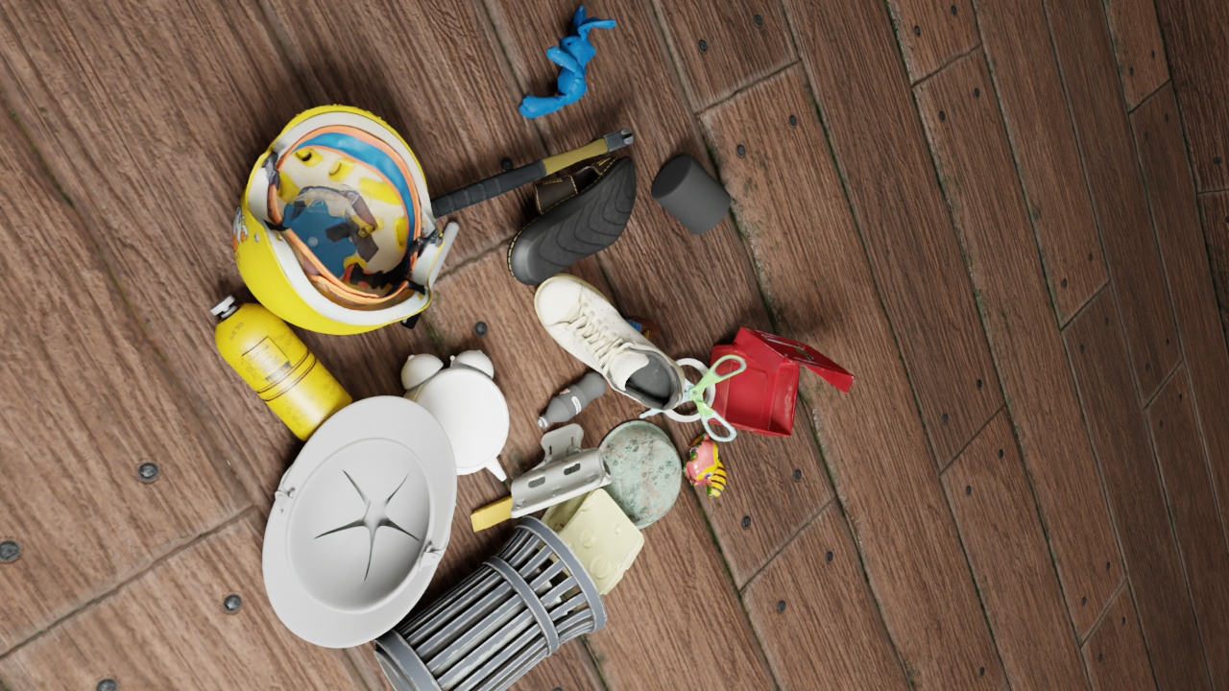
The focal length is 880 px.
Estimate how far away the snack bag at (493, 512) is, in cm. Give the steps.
Edges: (471, 523), (512, 505)
Physical span across the line of sight ~ 5.7 cm
Span in the image = sqrt((512 - 471)**2 + (523 - 505)**2) = 45 px
Depth = focal length * physical span / span in the image = 880 * 5.7 / 45 = 111.5 cm
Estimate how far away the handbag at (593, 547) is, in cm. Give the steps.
Edges: (550, 507), (614, 587)
Physical span across the line of sight ~ 13.5 cm
Span in the image = sqrt((614 - 550)**2 + (587 - 507)**2) = 102 px
Depth = focal length * physical span / span in the image = 880 * 13.5 / 102 = 116.5 cm
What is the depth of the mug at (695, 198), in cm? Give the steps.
Edges: (661, 166), (720, 222)
Physical span across the line of sight ~ 11.6 cm
Span in the image = sqrt((720 - 661)**2 + (222 - 166)**2) = 81 px
Depth = focal length * physical span / span in the image = 880 * 11.6 / 81 = 126.0 cm
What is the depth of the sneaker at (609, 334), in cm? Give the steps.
Edges: (541, 283), (675, 406)
Physical span across the line of sight ~ 23.3 cm
Span in the image = sqrt((675 - 541)**2 + (406 - 283)**2) = 182 px
Depth = focal length * physical span / span in the image = 880 * 23.3 / 182 = 112.7 cm
